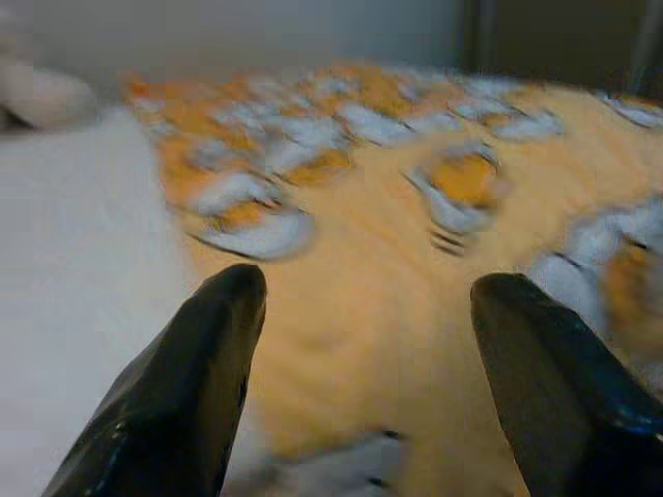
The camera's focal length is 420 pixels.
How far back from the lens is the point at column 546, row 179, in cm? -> 53.7 cm.
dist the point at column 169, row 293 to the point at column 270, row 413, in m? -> 0.185 m.
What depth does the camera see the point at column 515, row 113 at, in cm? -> 76.1 cm.
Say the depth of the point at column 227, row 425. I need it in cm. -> 7.3 cm.
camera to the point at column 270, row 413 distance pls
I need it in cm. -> 34.3 cm.
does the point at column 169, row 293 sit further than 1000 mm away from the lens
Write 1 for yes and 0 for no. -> 0
